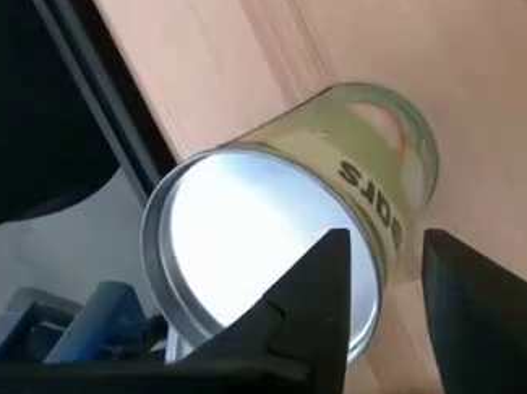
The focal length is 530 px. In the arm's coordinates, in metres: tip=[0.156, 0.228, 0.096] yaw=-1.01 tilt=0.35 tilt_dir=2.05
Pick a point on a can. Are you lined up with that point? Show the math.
Can: at (342, 141)
Going straight down, the gripper lands at: (467, 120)
Offset right in the image ≈ -0.024 m
Offset up in the image ≈ 0.010 m, ignoring height (the point only appears below the landing spot because of the viewpoint)
Image right, in the arm's axes = (cos(yaw), sin(yaw)) = (cos(-1.01), sin(-1.01)) = (0.532, -0.847)
Image up, in the arm's axes = (-sin(yaw), cos(yaw)) = (0.847, 0.532)
Move = offset right · image right + offset up · image up = -0.024 · (0.532, -0.847) + 0.010 · (0.847, 0.532) = (-0.004, 0.026) m
New position = tip + move = (0.156, 0.228) + (-0.004, 0.026) = (0.152, 0.254) m
Distance to move = √((-0.004)² + 0.026²) = 0.026 m
Lined up (within 0.02 m)? 0.026 ≥ 0.02, so no
